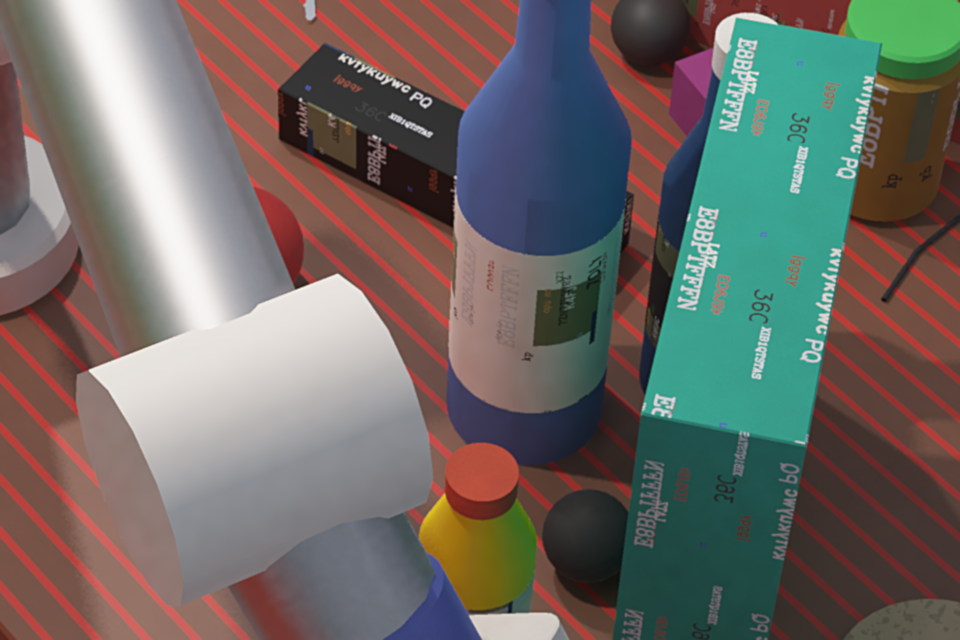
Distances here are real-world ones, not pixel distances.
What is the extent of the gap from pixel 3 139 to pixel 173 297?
48.2 cm

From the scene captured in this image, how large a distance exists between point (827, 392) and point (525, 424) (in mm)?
161

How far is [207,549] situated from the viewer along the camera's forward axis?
34.84 inches

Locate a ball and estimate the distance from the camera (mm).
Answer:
(586, 535), 1311 mm

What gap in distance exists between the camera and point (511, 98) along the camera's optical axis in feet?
4.032

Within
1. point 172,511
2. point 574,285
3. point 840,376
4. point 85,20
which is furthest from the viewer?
point 840,376

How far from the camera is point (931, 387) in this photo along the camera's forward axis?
4.674 feet

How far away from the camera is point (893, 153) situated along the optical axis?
144.9 centimetres

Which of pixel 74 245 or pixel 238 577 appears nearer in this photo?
pixel 238 577

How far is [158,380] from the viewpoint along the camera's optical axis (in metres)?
0.888

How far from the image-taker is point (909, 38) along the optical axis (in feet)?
4.634

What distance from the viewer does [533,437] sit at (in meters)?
1.368

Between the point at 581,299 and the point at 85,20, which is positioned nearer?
the point at 85,20

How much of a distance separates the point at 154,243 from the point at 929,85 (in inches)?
23.30

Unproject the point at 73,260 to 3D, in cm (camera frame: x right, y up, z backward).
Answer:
(-20.3, 3.0, -145.1)

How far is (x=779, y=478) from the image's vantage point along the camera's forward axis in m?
1.067

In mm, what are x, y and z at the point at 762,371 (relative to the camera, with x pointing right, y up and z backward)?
(104, -19, -1071)

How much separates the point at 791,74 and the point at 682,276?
0.396 ft
